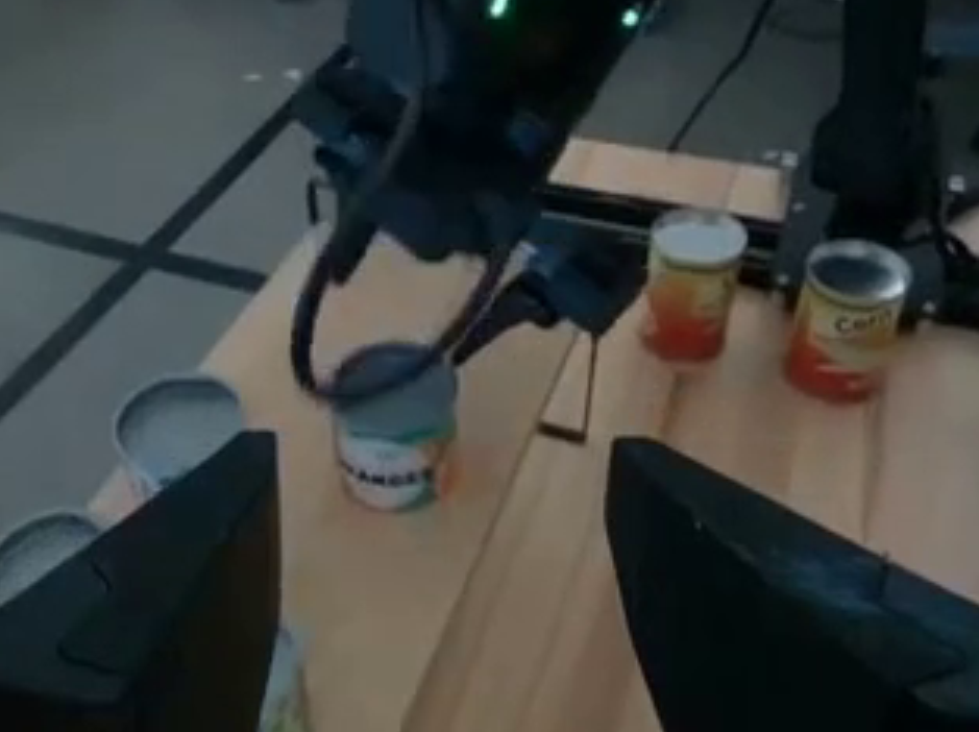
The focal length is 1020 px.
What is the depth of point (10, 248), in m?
2.529
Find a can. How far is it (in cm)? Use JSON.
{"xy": [855, 273], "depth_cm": 72.0}
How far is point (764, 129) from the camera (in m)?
2.733
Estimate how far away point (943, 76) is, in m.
2.728
